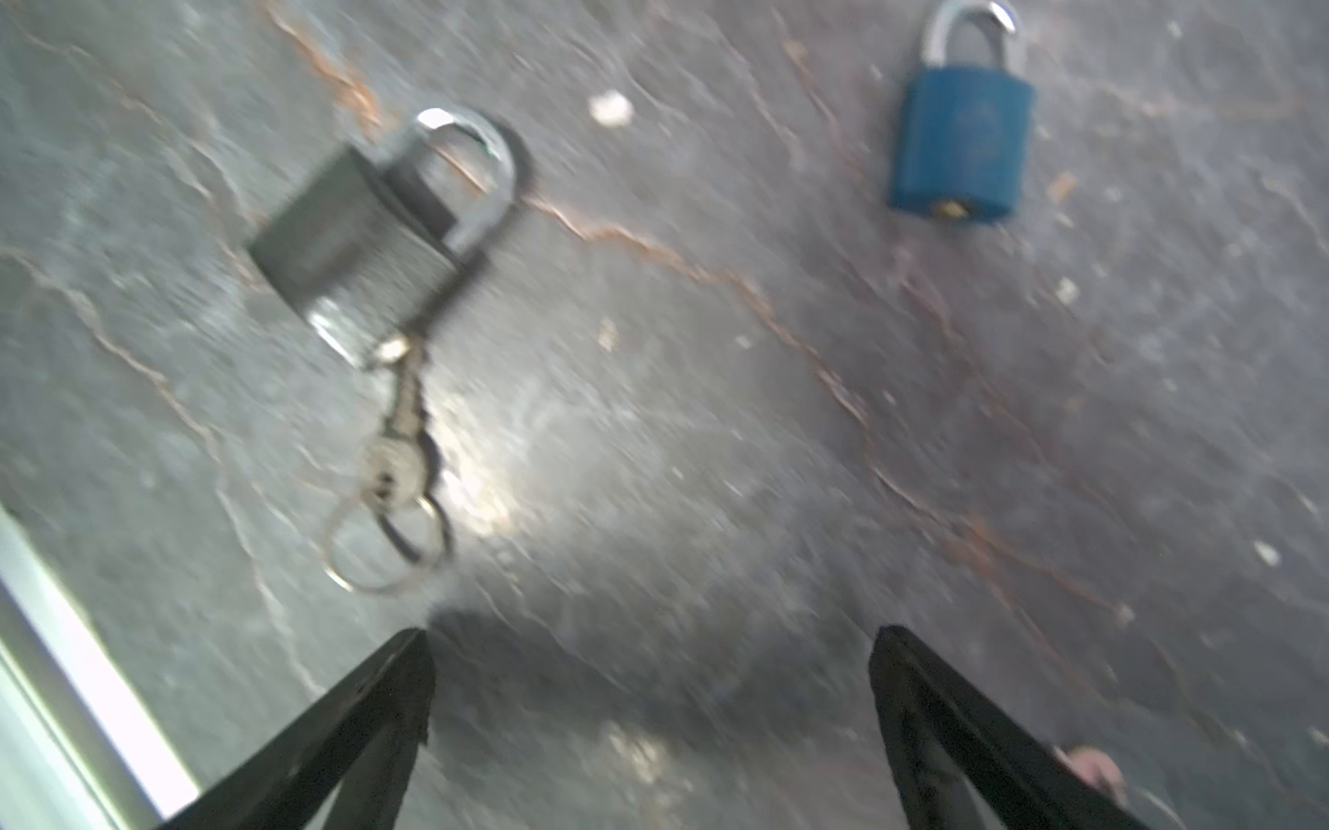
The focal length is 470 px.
Suppose something hits the blue padlock near (966, 111) on the side next to the key near (394, 468). Does the blue padlock near (966, 111) move left or right in the image?
right
Which direction, right or left, in the image should the blue padlock near (966, 111) be carried to place it onto the key near (394, 468)?
left
For the shortest reach from an image edge to the black padlock near (348, 254), should the arm enter from the right or left edge?
left
